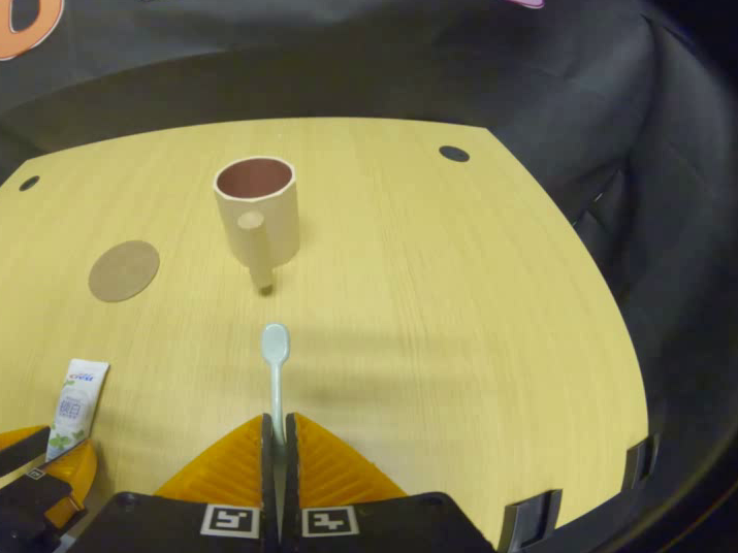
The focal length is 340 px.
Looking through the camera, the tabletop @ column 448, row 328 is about 31 centimeters away.
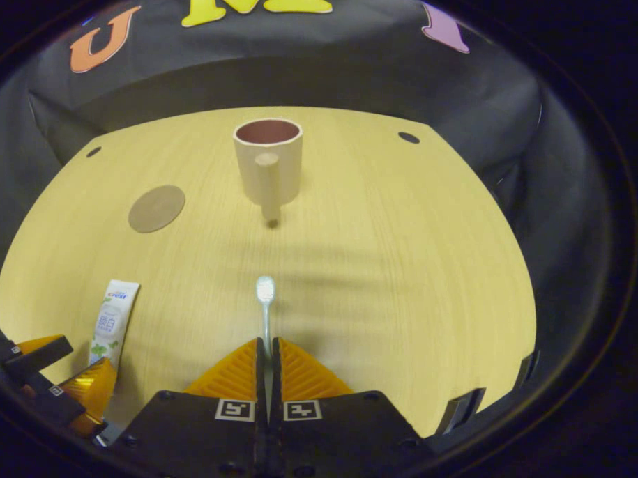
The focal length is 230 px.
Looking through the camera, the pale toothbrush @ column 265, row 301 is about 15 centimeters away.
